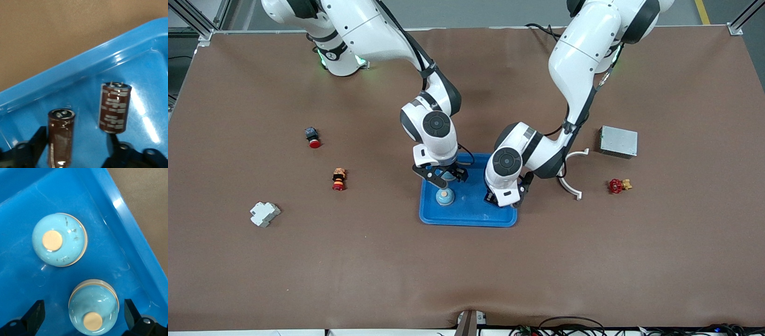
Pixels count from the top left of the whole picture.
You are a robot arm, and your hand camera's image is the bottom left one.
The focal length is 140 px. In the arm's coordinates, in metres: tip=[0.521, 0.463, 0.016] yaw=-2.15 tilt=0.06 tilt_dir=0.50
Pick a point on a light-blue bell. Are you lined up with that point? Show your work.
Light-blue bell: pixel (93, 309)
Going straight down, the gripper lands at: (84, 301)
Gap right in the image ≈ 0.012 m
Gap up in the image ≈ 0.002 m
Image right, in the arm's axes = (cos(yaw), sin(yaw)) = (cos(-2.15), sin(-2.15)) = (-0.547, -0.837)
Image up, in the arm's axes = (-sin(yaw), cos(yaw)) = (0.837, -0.547)
Move = gap right * image right + gap up * image up = 0.012 * (-0.547, -0.837) + 0.002 * (0.837, -0.547) = (-0.005, -0.011) m
Target = tip + move = (0.521, 0.463) + (-0.005, -0.011) = (0.516, 0.452) m
Length of the move = sqrt((-0.005)^2 + (-0.011)^2) = 0.012 m
Lined up (within 0.02 m)? 0.012 < 0.02, so yes
